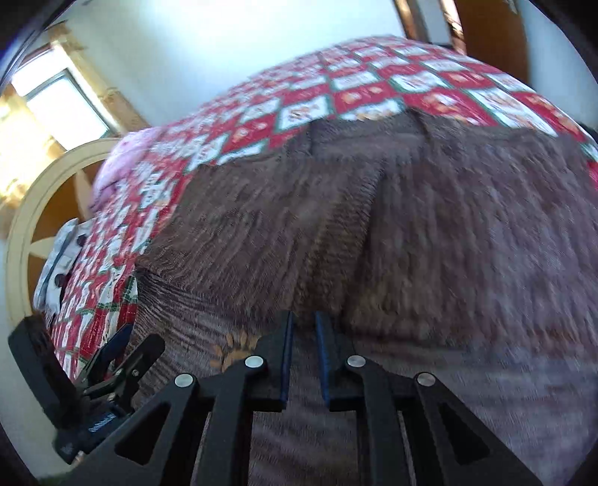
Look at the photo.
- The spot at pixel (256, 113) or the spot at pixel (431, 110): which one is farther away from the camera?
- That would be the spot at pixel (256, 113).
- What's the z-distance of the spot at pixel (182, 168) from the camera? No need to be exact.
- Around 408 mm.
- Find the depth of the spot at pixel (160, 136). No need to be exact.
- 1147 mm, roughly.
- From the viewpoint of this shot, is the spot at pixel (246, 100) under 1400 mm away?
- yes
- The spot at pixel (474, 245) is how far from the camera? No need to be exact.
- Roughly 103 mm.
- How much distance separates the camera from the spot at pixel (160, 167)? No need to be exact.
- Roughly 570 mm.
